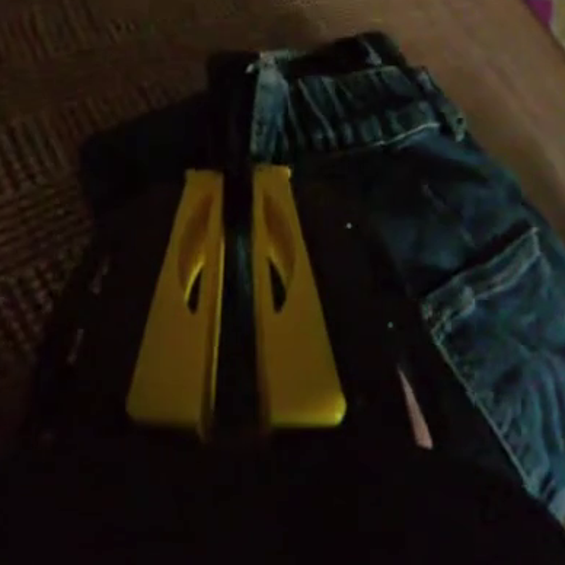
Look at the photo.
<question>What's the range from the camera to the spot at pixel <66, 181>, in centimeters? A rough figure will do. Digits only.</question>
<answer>23</answer>
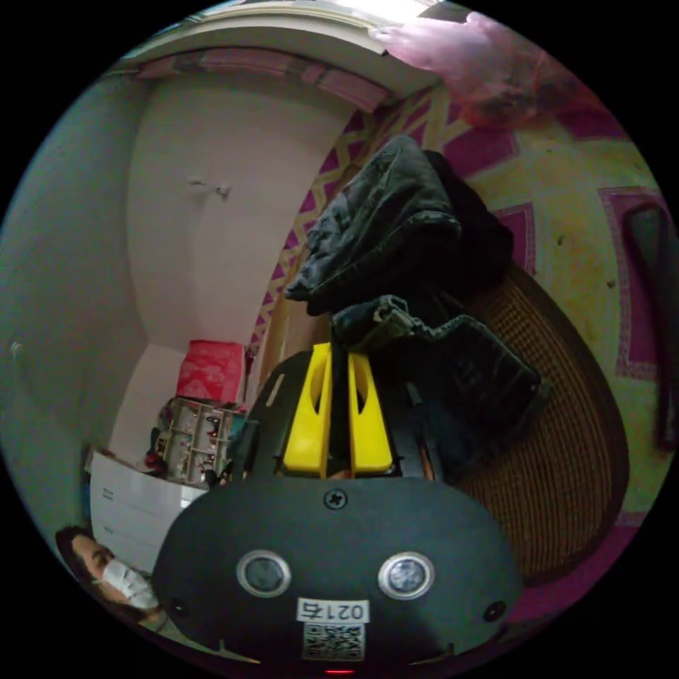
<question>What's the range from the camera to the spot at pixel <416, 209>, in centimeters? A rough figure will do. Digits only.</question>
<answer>21</answer>
